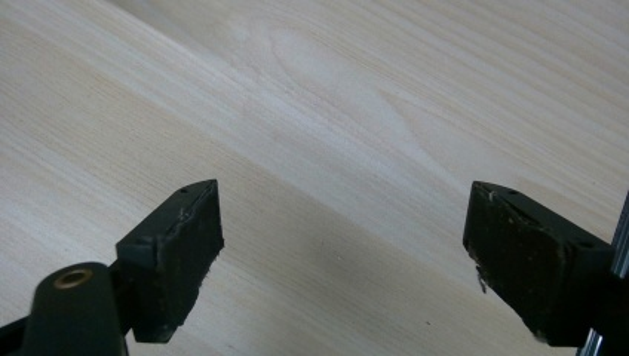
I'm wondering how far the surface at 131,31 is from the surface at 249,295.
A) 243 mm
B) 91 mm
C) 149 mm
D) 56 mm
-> C)
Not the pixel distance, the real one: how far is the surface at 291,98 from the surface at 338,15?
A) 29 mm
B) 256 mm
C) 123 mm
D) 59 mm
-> D)
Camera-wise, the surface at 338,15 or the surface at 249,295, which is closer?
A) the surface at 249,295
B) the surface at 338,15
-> A)
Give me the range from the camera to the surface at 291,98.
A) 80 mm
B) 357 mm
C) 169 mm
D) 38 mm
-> C)
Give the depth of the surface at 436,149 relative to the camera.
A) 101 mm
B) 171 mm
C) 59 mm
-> B)
